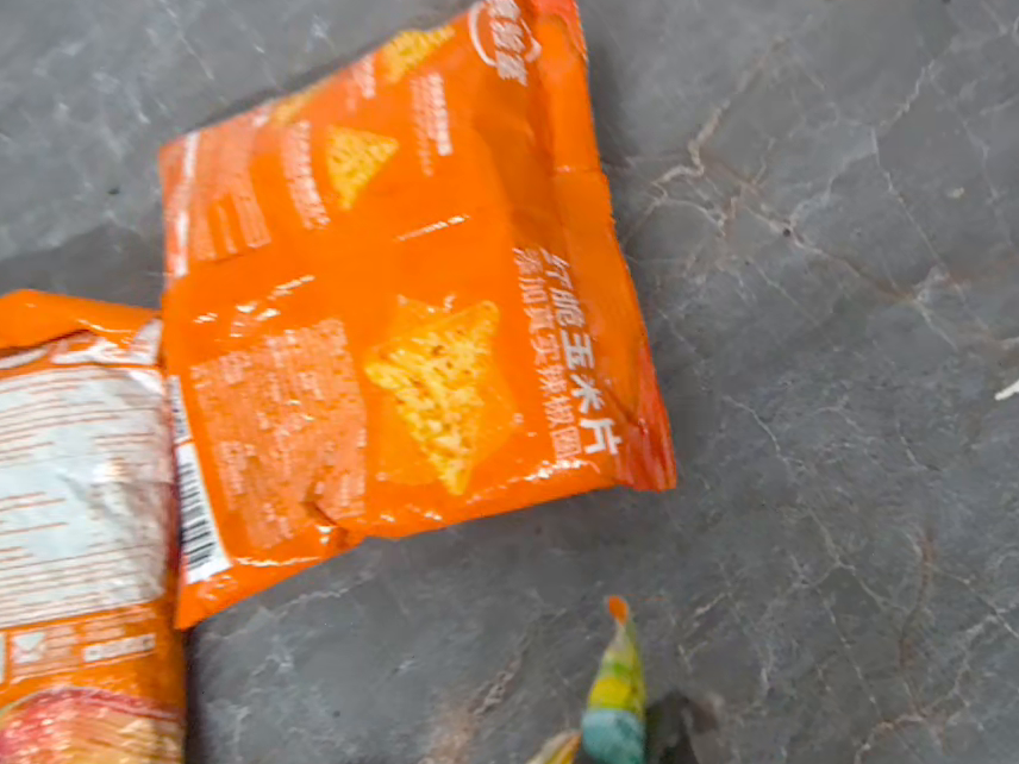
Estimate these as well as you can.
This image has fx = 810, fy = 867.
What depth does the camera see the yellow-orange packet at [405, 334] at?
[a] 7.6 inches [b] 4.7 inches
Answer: [a] 7.6 inches
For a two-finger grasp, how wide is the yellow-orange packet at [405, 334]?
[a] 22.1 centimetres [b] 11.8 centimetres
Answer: [b] 11.8 centimetres
